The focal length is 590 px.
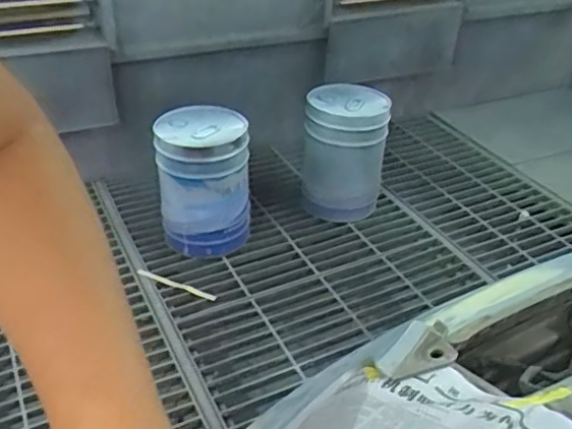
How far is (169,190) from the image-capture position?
5.374ft

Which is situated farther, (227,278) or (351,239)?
(351,239)

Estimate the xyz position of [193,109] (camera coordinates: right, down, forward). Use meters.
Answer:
(-0.262, -0.300, 1.671)

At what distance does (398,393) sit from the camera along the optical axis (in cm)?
50.1

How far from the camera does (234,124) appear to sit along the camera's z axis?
5.415 ft

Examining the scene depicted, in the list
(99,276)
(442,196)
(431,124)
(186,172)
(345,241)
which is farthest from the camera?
(431,124)

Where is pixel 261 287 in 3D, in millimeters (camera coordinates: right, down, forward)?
(-72, 210, 1692)

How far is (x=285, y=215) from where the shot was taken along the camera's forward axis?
1.90m

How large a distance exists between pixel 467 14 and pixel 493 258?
1.32 meters

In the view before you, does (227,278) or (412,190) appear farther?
(412,190)

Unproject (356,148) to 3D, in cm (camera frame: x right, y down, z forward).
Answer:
(21.6, -20.0, 179.1)

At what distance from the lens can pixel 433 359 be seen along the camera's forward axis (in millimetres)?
527

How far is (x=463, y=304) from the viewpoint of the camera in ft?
2.59

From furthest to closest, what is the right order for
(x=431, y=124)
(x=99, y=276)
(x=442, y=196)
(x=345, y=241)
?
(x=431, y=124), (x=442, y=196), (x=345, y=241), (x=99, y=276)

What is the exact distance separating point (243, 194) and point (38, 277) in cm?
130.6

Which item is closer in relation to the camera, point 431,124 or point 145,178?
point 145,178

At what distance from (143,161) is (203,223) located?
429mm

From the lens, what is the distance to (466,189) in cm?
216.9

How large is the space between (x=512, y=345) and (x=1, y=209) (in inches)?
27.82

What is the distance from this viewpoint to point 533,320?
83.9 centimetres

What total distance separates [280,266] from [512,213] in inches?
33.95

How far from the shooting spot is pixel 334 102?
1793 mm

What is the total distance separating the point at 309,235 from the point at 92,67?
32.80 inches
